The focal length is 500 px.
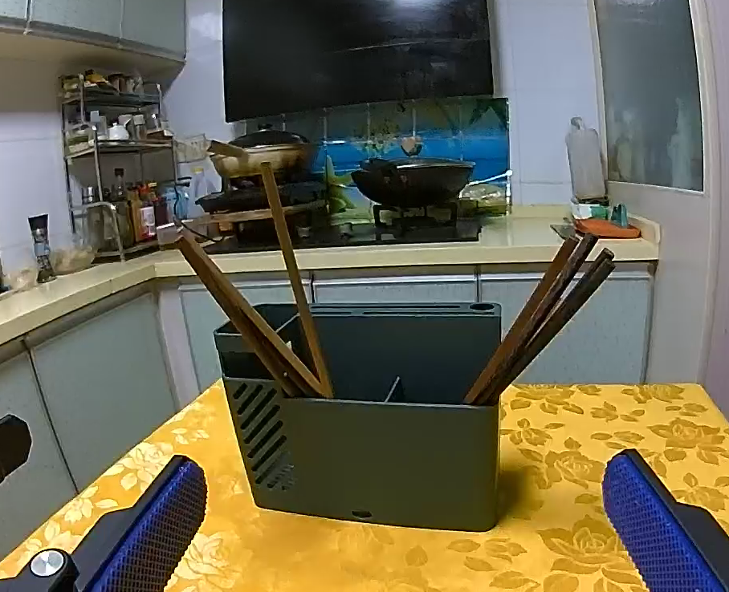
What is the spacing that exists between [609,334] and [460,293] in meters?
0.341

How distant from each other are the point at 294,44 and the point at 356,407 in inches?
53.94

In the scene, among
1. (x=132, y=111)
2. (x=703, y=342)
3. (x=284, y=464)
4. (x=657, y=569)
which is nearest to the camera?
(x=657, y=569)

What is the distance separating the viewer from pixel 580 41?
51.23 inches

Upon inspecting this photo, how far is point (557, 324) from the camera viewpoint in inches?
10.69

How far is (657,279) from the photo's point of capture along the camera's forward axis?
0.902 meters

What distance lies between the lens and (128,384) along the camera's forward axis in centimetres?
109.1

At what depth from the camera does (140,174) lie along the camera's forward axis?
154.9 centimetres

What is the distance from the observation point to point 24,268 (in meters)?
1.121

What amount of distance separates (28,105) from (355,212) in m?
1.116

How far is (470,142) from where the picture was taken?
4.826 ft

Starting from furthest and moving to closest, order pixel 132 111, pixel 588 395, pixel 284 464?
pixel 132 111 → pixel 588 395 → pixel 284 464

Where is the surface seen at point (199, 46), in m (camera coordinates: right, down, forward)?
(-0.619, -0.918, 1.585)

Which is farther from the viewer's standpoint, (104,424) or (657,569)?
(104,424)

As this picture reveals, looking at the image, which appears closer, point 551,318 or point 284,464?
point 551,318

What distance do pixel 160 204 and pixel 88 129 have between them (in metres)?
0.365

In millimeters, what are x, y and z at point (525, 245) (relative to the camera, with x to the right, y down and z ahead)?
(333, -108, 987)

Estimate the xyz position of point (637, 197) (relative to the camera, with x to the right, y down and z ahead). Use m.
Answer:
(0.646, -0.244, 1.038)

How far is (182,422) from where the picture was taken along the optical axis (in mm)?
567

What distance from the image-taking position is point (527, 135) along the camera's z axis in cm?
142.3

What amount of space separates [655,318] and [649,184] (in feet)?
1.046

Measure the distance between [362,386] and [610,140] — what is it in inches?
50.38

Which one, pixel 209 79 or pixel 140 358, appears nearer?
pixel 140 358
